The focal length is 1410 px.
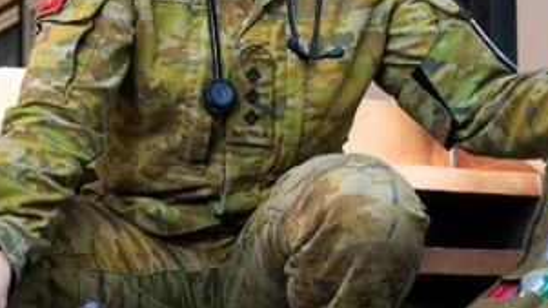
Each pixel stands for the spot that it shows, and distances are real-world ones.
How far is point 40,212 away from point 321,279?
373 mm

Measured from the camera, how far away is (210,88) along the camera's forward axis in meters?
2.10

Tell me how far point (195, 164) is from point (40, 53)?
311mm

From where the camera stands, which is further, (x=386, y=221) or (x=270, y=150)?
(x=270, y=150)

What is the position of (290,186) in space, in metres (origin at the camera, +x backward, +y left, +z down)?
(-1.92, -0.02, 0.04)

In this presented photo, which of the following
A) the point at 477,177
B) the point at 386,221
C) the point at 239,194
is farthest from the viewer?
the point at 477,177

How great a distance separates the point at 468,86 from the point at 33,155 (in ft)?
2.23

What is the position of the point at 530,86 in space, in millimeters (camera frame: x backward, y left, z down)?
(-2040, -365, -97)

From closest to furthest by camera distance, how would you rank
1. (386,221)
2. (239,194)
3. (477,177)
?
1. (386,221)
2. (239,194)
3. (477,177)

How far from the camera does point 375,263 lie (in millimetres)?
1828

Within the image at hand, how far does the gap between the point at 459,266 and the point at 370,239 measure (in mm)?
929

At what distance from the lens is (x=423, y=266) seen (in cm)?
265

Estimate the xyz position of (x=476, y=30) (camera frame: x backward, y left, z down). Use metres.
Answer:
(-2.18, -0.31, -0.19)

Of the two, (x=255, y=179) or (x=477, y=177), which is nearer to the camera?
(x=255, y=179)

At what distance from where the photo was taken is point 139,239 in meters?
2.07

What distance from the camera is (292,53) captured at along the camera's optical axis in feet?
7.10

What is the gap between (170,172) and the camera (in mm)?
2123

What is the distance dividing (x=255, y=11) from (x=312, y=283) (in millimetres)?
490

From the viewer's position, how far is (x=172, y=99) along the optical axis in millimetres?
2124

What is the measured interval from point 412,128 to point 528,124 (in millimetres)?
1193

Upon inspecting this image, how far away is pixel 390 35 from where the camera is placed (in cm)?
222

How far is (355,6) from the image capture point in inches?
86.3

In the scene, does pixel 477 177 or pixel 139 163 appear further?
pixel 477 177
